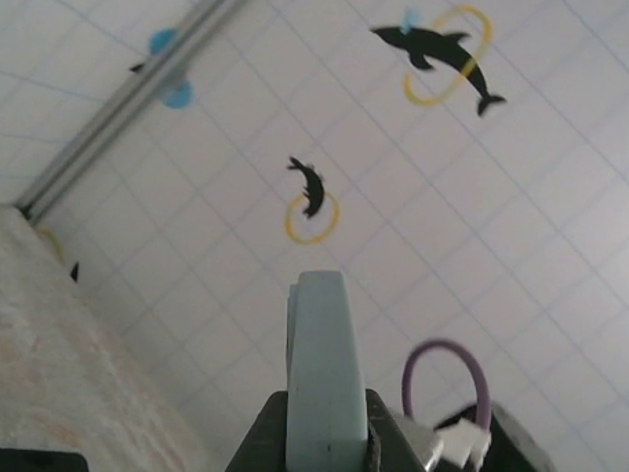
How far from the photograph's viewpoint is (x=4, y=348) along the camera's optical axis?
55.7 centimetres

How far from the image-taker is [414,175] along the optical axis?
0.70 meters

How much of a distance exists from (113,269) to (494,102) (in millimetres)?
575

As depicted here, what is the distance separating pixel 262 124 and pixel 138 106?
0.17 meters

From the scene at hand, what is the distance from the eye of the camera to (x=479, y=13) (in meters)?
0.67

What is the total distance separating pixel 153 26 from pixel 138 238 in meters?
0.29

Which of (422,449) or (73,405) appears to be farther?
(73,405)

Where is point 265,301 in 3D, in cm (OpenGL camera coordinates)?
(-6.8, -9.1, -75.1)

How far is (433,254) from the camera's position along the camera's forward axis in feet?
2.31

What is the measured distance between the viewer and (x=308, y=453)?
0.246 ft

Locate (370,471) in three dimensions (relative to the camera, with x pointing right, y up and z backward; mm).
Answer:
(7, -29, -67)

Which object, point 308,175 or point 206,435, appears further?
point 206,435

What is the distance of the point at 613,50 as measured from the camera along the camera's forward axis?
644mm

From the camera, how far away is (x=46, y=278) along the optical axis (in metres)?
0.69

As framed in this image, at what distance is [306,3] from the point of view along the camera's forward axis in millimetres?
710

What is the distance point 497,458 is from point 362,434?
0.829 ft

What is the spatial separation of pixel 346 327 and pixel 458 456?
0.16m

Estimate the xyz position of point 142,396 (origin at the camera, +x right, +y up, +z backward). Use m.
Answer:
(-0.214, -0.200, -0.674)

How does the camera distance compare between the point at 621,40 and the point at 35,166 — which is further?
the point at 35,166

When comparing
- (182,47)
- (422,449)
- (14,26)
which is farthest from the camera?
(182,47)

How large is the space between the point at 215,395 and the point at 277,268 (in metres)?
0.21

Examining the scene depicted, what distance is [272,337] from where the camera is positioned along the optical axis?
753 millimetres

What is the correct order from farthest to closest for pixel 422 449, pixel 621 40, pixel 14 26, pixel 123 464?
pixel 621 40, pixel 123 464, pixel 14 26, pixel 422 449
